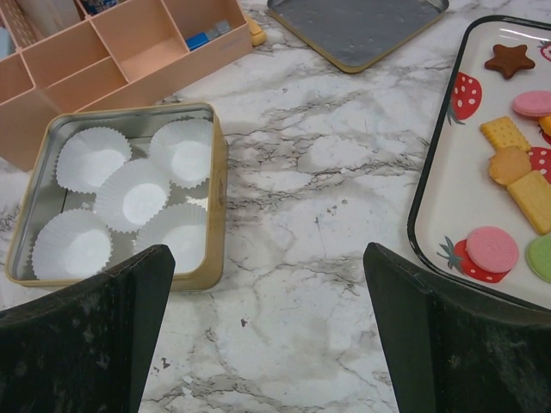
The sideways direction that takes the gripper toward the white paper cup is left.
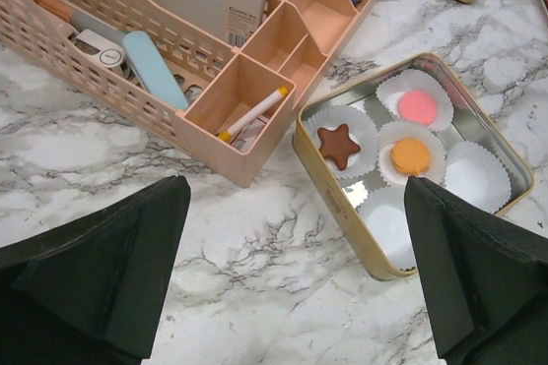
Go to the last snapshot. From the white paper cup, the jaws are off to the left as seen in the photo.
